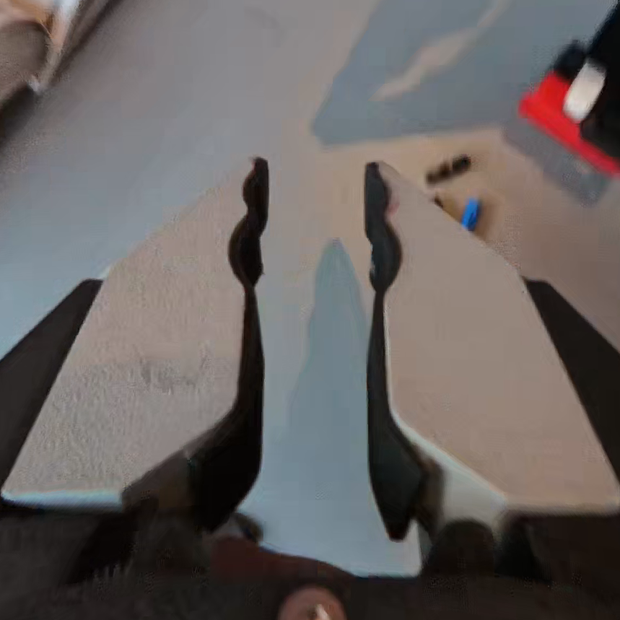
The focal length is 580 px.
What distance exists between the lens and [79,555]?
64 mm

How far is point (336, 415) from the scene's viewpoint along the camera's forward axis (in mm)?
206

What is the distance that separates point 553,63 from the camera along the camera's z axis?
200mm

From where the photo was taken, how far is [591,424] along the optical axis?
0.243ft

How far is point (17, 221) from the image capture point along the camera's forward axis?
8.12 inches

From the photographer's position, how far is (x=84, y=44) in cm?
20.5

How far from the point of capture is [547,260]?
0.20 metres
